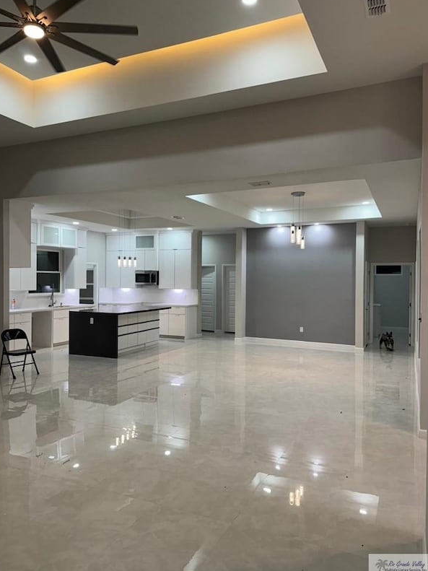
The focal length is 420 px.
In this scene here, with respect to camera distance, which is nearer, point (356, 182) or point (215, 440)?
point (215, 440)

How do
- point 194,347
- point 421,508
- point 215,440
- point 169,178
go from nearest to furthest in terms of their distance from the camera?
point 421,508 → point 215,440 → point 169,178 → point 194,347

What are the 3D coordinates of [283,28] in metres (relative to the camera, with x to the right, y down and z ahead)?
(0.70, -2.58, 4.18)

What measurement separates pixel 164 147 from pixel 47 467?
3.87 meters

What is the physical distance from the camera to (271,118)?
4771 millimetres

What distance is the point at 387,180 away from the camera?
513 centimetres

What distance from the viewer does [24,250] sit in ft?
23.2

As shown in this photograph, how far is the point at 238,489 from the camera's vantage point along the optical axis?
3.00 metres

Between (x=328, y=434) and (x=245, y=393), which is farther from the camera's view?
(x=245, y=393)

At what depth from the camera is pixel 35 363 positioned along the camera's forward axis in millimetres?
6592

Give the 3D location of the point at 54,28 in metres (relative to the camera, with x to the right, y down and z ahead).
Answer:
(-1.20, -1.93, 3.10)

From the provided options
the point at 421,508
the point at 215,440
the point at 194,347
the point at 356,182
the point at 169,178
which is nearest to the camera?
the point at 421,508

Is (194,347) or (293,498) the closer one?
(293,498)

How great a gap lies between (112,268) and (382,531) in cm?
1028

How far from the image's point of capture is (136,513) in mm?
2650

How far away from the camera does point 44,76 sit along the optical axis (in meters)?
5.10

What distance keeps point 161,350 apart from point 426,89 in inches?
273

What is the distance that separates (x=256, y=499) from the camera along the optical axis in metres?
2.85

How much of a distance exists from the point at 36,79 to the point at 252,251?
21.4 ft

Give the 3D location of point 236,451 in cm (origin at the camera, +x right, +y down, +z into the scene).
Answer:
(19, 144, 366)

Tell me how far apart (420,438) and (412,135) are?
296 centimetres

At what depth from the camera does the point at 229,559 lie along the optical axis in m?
2.23

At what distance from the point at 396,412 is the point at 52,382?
462 centimetres
